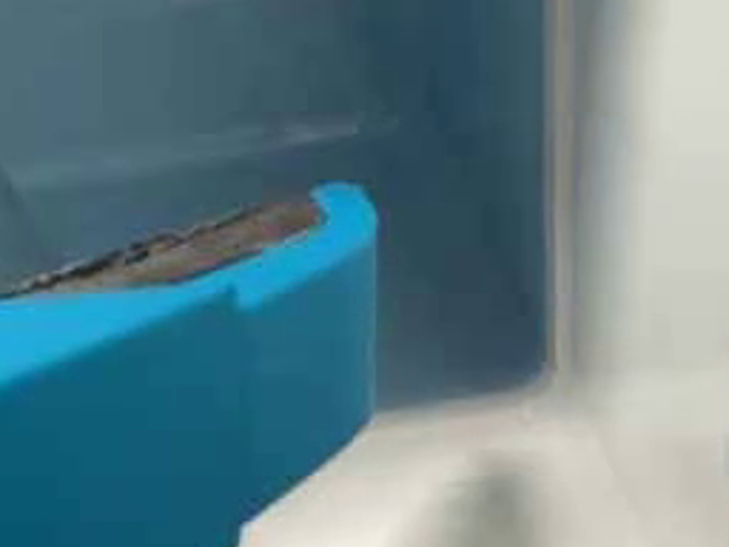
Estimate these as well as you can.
Tell me the distance between the camera and the spot at 707,69. Give it in cm. Return JSON.
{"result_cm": 15.4}
Tell me the distance between the camera and the spot at 448,494. Give it in cm. Return JSON.
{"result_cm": 22.8}
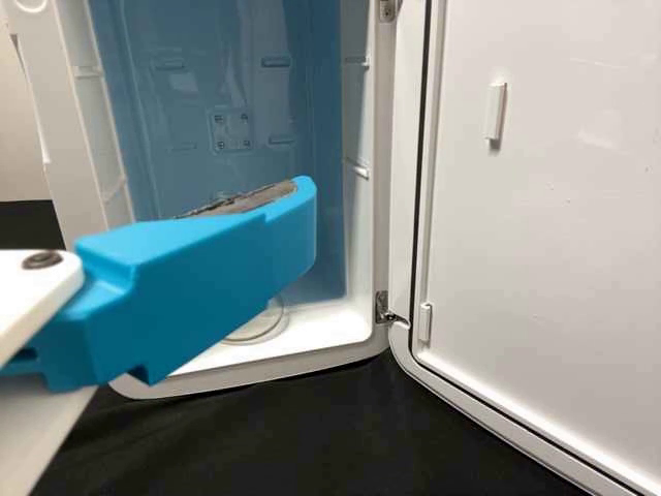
Tell me the distance between the camera and the spot at 306,467. Give it in cm. Return JSON.
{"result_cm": 33.9}
Tell me the distance between the camera and the spot at 605,168. Give it in cm. Return JSON.
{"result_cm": 24.7}
